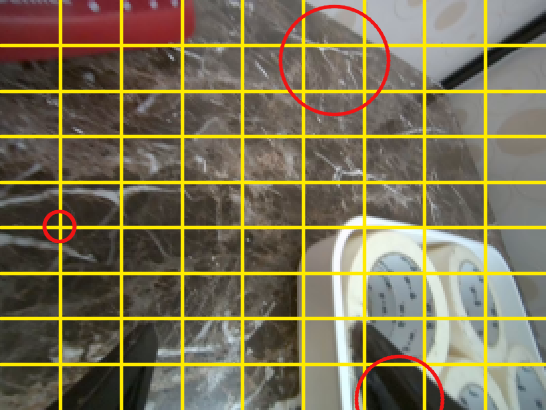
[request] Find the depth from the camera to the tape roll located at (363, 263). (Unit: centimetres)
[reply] Close to 18.9 centimeters.
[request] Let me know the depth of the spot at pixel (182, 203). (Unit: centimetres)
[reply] The depth is 19.9 centimeters.
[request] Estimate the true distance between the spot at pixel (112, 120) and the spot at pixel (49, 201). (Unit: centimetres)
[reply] Looks like 7.8 centimeters.
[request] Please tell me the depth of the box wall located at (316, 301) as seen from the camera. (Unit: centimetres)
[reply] Its depth is about 19.3 centimeters.
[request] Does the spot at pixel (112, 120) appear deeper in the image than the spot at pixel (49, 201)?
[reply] yes
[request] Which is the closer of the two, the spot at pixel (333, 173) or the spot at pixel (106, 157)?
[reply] The spot at pixel (106, 157) is closest.
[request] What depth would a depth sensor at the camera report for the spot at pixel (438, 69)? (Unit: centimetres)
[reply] Somewhere near 69.4 centimeters.
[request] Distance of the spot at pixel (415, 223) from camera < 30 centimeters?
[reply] no
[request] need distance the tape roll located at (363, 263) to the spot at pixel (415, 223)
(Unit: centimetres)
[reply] It comes to 26.1 centimeters.
